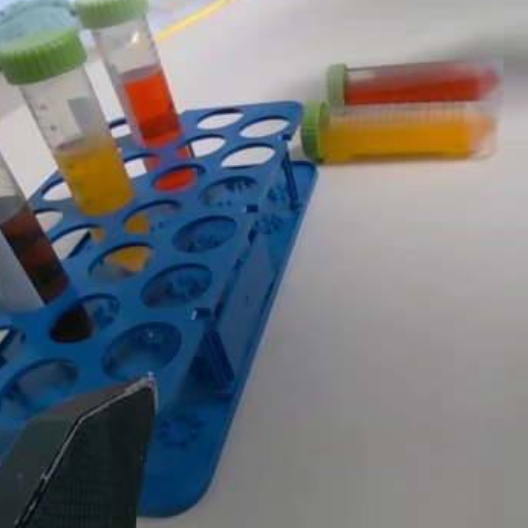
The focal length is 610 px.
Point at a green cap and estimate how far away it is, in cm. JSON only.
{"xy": [43, 54], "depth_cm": 23.8}
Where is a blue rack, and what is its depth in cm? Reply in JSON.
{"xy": [182, 320], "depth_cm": 21.4}
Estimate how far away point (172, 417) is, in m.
0.230
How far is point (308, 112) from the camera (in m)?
0.367
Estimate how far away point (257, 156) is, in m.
0.335
